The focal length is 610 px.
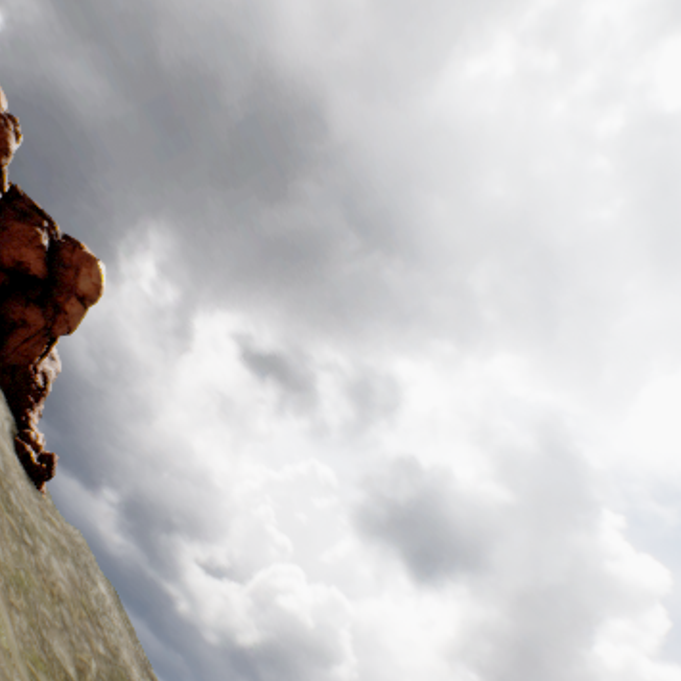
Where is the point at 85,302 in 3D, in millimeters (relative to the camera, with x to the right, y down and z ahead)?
(-13735, -1990, 31208)

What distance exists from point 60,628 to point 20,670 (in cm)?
791

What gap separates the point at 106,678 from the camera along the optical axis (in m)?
23.9

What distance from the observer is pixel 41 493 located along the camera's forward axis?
93.9 ft

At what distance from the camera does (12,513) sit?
73.4 ft

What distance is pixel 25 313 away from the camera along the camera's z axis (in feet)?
94.5

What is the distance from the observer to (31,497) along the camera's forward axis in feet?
86.9

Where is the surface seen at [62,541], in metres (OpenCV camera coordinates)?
(-13.53, 9.70, 27.75)

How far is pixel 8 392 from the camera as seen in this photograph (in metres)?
30.0

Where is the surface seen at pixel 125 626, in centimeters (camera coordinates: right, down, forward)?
(-2354, 3083, 6262)

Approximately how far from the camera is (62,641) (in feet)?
70.2

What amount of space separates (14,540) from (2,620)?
722cm

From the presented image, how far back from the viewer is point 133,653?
2299 inches

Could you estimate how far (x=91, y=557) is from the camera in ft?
175
